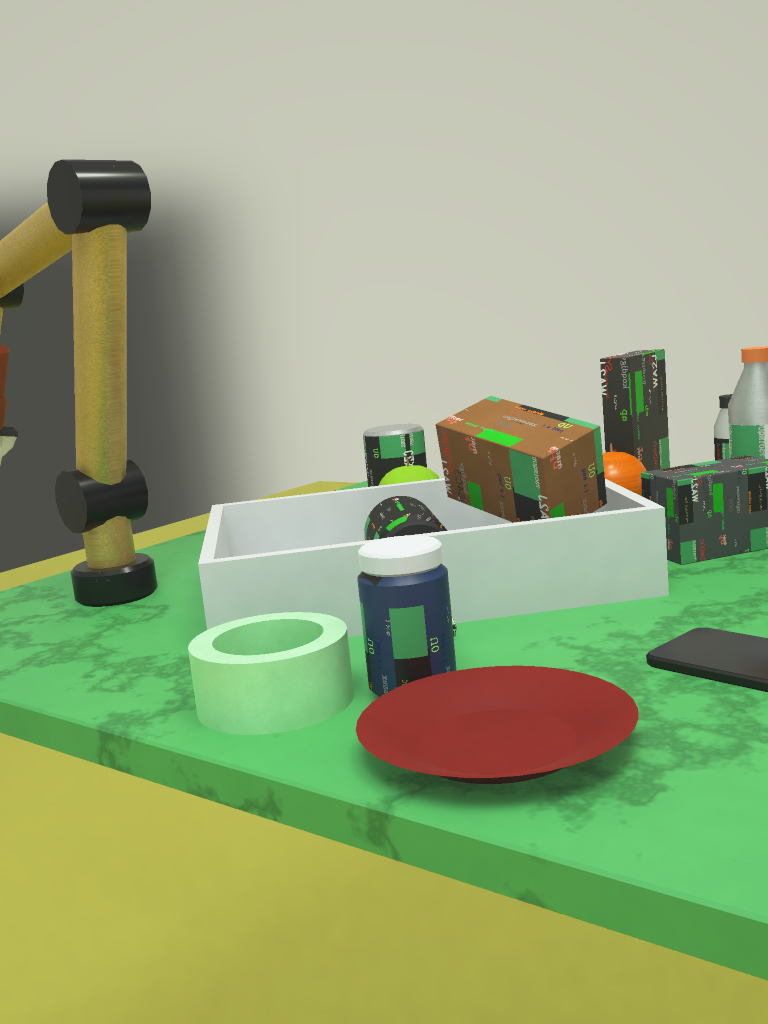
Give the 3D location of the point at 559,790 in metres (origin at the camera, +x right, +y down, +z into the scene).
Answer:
(0.093, 0.148, 0.566)

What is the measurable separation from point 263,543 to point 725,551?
45.2 cm

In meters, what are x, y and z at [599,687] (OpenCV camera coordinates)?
(0.133, 0.108, 0.655)

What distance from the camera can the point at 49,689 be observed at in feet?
2.643

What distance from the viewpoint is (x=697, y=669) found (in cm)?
70.0

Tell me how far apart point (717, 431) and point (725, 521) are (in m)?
0.280

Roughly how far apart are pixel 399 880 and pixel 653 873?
1859 mm

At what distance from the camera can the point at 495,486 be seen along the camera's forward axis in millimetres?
935

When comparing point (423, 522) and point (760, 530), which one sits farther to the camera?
point (760, 530)

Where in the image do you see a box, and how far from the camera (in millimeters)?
(522, 461), 890 millimeters

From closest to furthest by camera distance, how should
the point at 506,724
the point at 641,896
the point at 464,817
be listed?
the point at 641,896, the point at 464,817, the point at 506,724

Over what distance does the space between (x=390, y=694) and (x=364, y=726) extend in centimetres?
4.9

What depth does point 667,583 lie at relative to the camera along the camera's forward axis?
883 mm

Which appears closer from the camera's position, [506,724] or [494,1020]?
[506,724]

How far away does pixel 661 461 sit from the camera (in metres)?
1.284

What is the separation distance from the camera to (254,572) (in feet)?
2.759

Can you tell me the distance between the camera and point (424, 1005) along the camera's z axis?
1832 millimetres

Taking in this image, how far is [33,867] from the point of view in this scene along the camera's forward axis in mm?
2439
